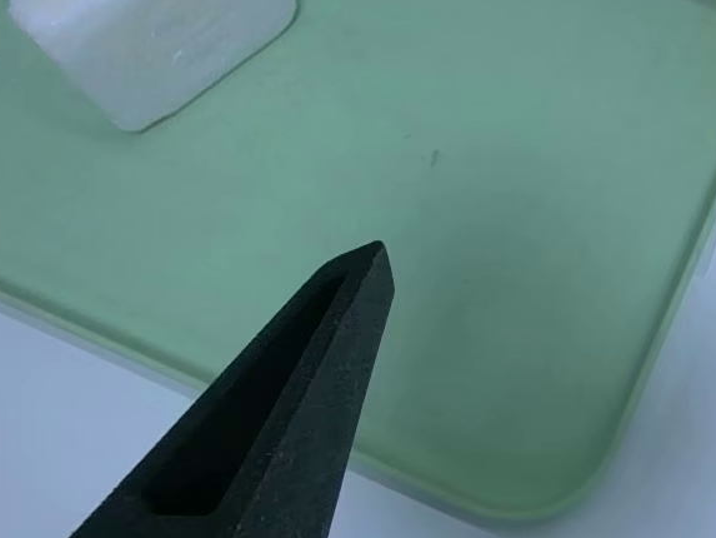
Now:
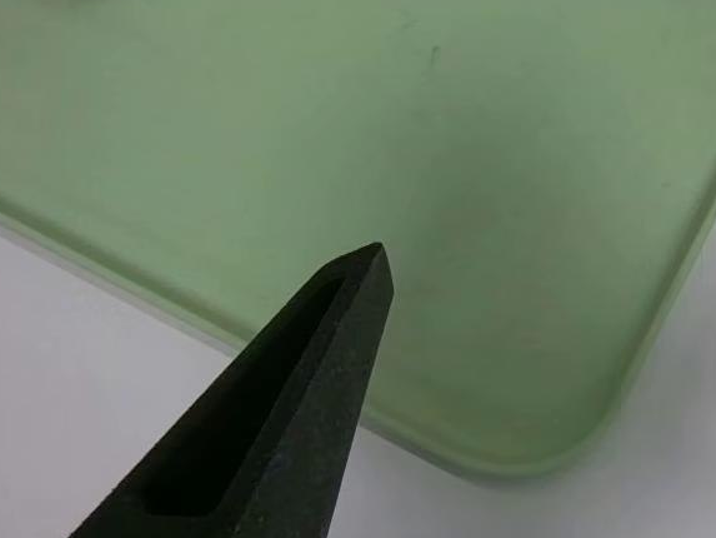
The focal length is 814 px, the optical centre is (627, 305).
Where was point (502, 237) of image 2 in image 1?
[502, 310]
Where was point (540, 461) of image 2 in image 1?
[547, 507]
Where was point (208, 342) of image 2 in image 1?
hidden
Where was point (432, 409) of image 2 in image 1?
[449, 468]
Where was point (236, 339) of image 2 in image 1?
hidden
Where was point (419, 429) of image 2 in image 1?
[437, 486]
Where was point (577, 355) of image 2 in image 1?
[575, 410]
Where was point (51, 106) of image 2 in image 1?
[107, 228]
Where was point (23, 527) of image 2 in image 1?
out of view
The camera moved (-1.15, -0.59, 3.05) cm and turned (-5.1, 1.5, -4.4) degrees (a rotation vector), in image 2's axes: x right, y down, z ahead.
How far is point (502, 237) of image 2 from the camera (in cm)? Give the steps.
Match in image 1: (502, 310)
Lens distortion: small
With the camera's turn undone = (502, 310) rotated by (5.1, -1.5, 4.4) degrees = (482, 227)
Parallax in x = 482 - 502 = -20 px
Pixels from centre = 482 - 627 = -145 px
Depth = (focal length * move right - pixels from centre * move ahead) / parallax = (814 * (-1.15) - (-145) * 3.05) / (-20) = (-936.1 - (-442.25)) / (-20) = -493.85 / (-20) = 24.7 cm
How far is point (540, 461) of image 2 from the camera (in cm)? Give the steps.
Match in image 1: (547, 507)
Lens distortion: small
With the camera's turn undone = (547, 507) rotated by (5.1, -1.5, 4.4) degrees = (515, 425)
Parallax in y = 425 - 461 = -36 px
Pixels from centre = 425 - 305 = 120 px
Depth = (focal length * move down - pixels from centre * move ahead) / parallax = (814 * (-0.59) - 120 * 3.05) / (-36) = (-480.26 - 366) / (-36) = -846.26 / (-36) = 23.5 cm
